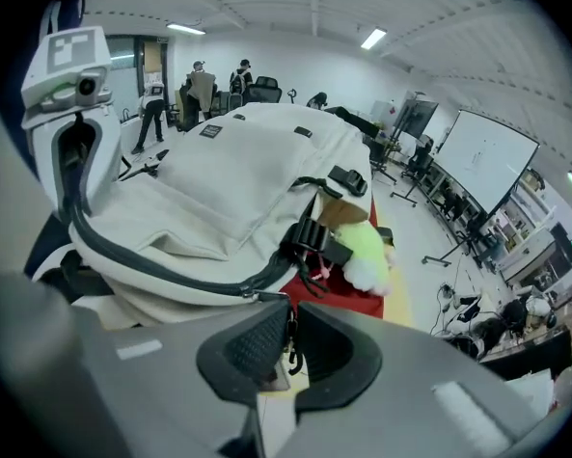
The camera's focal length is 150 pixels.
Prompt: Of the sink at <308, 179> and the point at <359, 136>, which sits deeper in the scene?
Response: not in the image

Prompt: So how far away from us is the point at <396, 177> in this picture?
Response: approximately 267.3 centimeters

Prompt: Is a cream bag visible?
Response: yes

